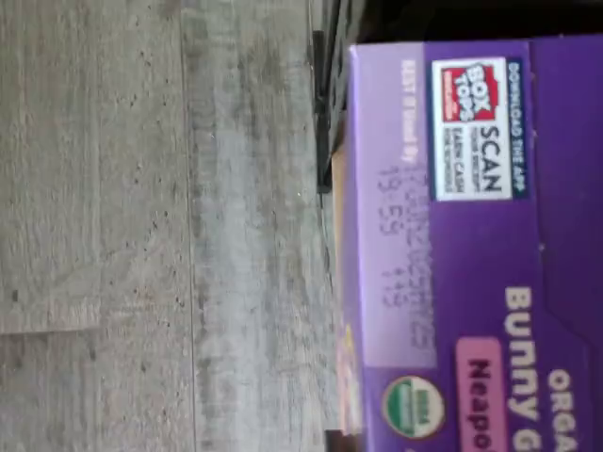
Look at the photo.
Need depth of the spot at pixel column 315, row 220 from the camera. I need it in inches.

14.7 in.

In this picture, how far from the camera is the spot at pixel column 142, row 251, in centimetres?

36.7 cm.

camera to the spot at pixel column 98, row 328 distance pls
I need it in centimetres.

36.0 cm.

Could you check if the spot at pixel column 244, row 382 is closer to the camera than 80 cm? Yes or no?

Yes.

